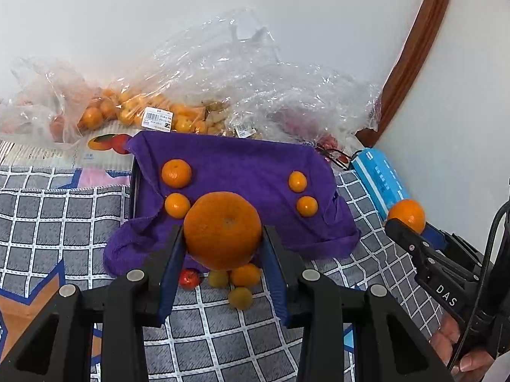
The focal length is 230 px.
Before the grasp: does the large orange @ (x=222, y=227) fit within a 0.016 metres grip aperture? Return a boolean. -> False
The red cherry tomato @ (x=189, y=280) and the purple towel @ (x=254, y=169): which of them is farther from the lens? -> purple towel
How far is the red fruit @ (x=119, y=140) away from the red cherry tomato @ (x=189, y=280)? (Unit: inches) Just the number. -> 10.1
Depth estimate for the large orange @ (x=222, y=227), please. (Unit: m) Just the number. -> 0.104
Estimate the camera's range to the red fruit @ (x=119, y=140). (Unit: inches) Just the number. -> 14.4
